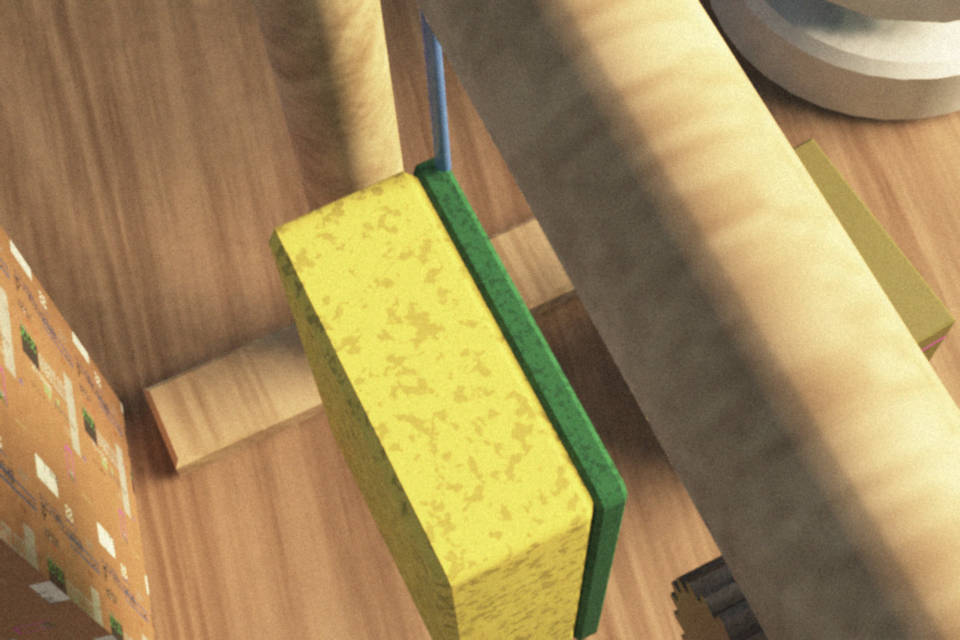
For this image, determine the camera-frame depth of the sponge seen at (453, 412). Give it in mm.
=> 271 mm
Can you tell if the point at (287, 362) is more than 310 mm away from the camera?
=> Yes
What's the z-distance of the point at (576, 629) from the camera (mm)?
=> 357 mm
